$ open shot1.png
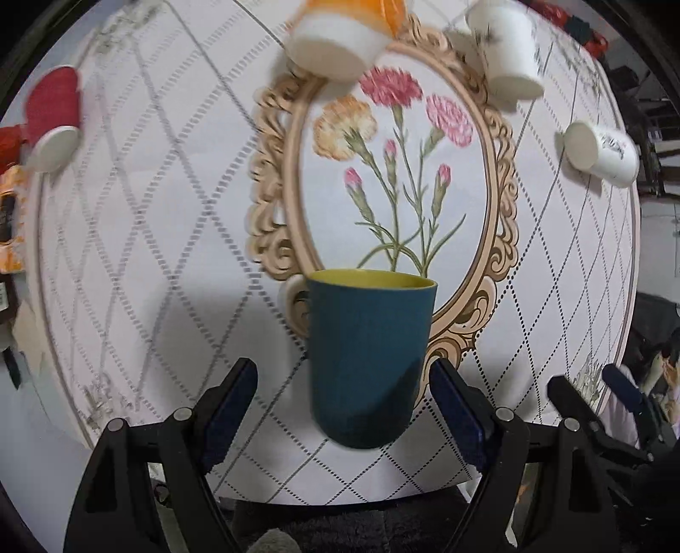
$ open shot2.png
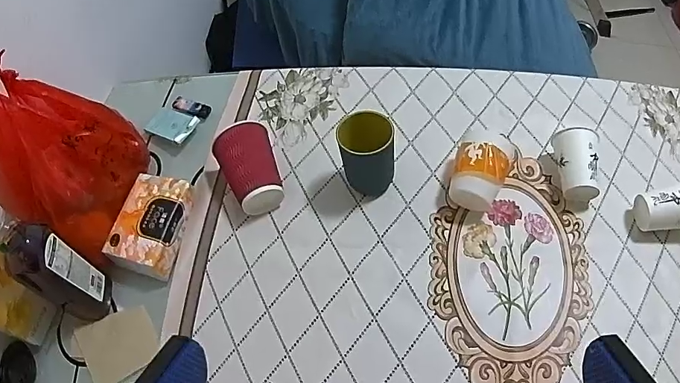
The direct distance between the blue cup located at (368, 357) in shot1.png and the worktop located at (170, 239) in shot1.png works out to 17.1 centimeters.
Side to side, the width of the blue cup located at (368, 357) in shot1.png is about 6.4 centimeters.
